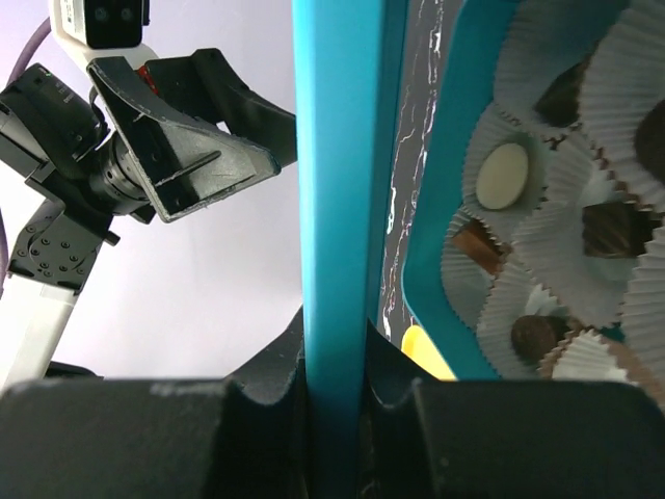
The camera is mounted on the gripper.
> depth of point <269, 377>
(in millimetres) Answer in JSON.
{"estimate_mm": 78}
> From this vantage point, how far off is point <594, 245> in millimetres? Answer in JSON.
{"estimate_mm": 179}
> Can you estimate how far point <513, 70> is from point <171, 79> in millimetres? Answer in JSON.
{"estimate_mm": 216}
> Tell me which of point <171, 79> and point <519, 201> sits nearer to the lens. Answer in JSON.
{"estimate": "point <519, 201>"}
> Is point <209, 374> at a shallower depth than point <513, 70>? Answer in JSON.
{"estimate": false}
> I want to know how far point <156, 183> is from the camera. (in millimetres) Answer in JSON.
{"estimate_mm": 244}
